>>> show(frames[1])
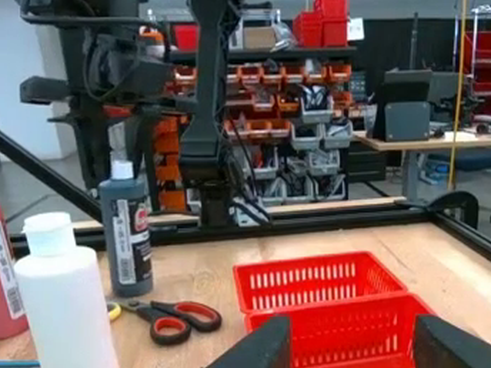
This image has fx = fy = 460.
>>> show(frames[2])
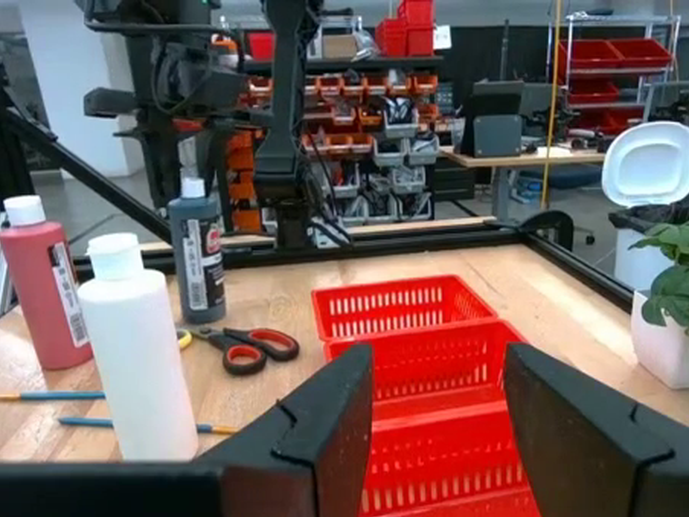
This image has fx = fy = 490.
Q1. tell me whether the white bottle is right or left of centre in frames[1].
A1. left

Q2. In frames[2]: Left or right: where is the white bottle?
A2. left

